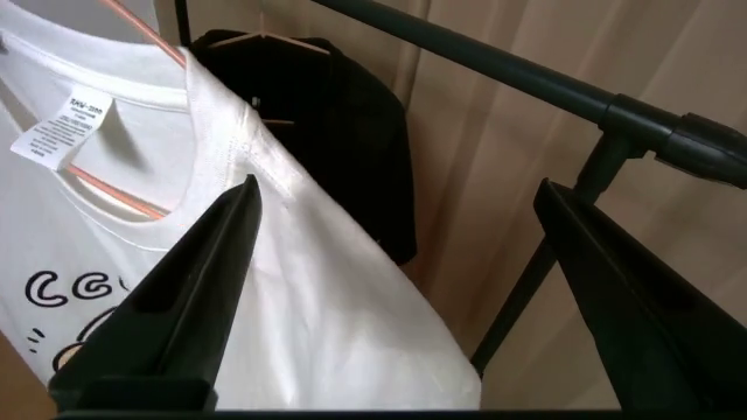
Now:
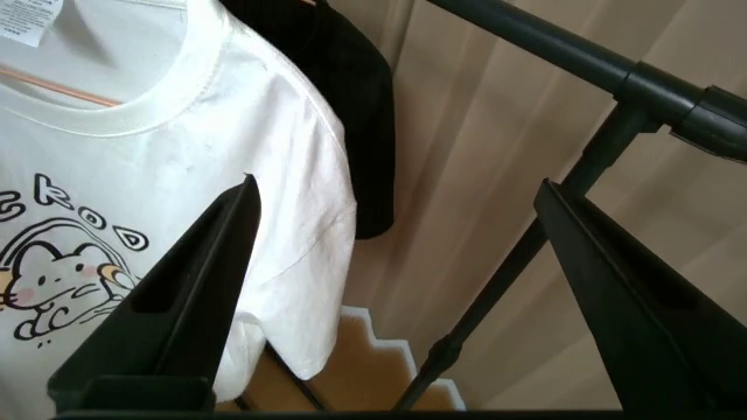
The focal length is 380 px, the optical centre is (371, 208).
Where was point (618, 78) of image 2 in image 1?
[600, 110]
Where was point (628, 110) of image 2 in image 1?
[613, 138]
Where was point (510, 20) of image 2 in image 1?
[498, 64]
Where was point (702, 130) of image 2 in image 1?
[681, 154]
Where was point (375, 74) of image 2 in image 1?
[387, 112]
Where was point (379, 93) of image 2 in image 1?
[393, 130]
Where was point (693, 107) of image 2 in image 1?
[670, 134]
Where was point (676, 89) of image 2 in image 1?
[654, 117]
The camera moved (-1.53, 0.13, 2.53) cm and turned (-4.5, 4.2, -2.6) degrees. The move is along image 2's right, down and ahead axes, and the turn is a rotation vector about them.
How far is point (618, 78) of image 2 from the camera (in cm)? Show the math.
In image 1: (600, 110)
Lens distortion: small
With the camera's turn undone = (600, 110) rotated by (4.5, -4.2, 2.6) degrees = (573, 92)
Parallax in x = 573 − 618 = -45 px
Pixels from centre = 573 − 371 = 202 px
Depth = (focal length × move right − pixels from centre × move ahead) ÷ parallax = (380 × (-1.53) − 202 × 2.53) ÷ (-45) = (-581.4 − 511.06) ÷ (-45) = -1092.46 ÷ (-45) = 24.3 cm
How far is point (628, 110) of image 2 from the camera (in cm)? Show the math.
In image 1: (613, 138)
Lens distortion: small
With the camera's turn undone = (613, 138) rotated by (4.5, -4.2, 2.6) degrees = (582, 121)
Parallax in x = 582 − 628 = -46 px
Pixels from centre = 582 − 371 = 211 px
Depth = (focal length × move right − pixels from centre × move ahead) ÷ parallax = (380 × (-1.53) − 211 × 2.53) ÷ (-46) = (-581.4 − 533.83) ÷ (-46) = -1115.23 ÷ (-46) = 24.2 cm
